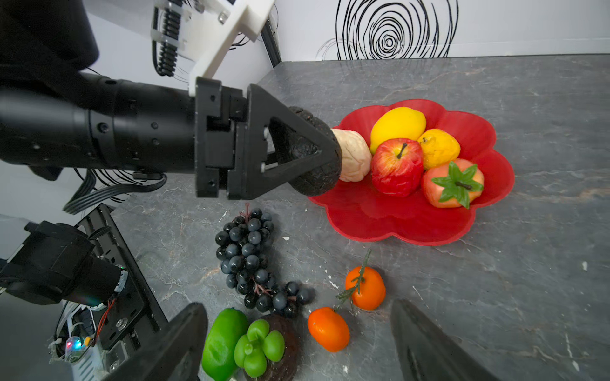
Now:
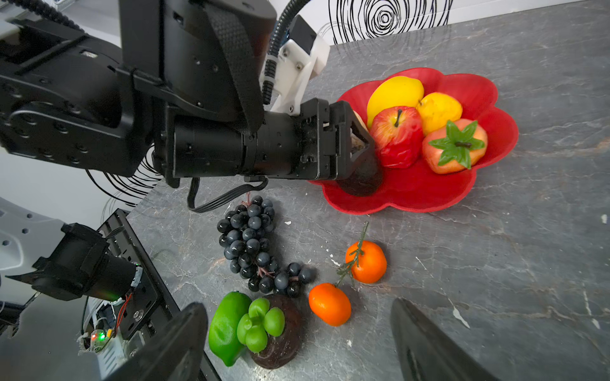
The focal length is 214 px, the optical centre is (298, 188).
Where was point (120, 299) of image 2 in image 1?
[101, 305]
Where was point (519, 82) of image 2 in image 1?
[512, 125]
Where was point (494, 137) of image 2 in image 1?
[491, 179]
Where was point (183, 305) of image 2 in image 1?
[172, 315]
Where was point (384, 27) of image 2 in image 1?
[387, 51]
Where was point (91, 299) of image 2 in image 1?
[68, 303]
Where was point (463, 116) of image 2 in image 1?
[461, 155]
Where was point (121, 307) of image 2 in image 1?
[102, 314]
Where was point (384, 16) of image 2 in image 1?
[388, 40]
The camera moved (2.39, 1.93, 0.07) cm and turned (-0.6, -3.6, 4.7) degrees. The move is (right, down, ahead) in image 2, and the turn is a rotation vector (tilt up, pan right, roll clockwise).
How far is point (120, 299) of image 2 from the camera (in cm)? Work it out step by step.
In image 1: (101, 305)
Lens distortion: small, but non-square pixels can throw off triangulation
Depth ≈ 37.1 cm
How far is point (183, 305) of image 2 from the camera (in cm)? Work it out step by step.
In image 1: (172, 315)
Lens distortion: small, but non-square pixels can throw off triangulation
Depth ≈ 32.6 cm
